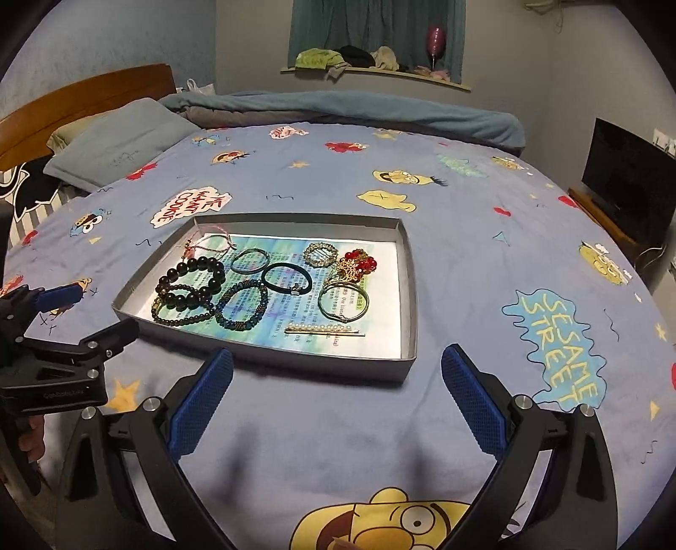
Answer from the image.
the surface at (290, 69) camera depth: 1655 mm
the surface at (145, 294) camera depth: 247 mm
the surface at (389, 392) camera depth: 174 mm
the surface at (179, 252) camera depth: 309 mm
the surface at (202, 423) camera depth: 74 mm
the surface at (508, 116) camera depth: 815 mm
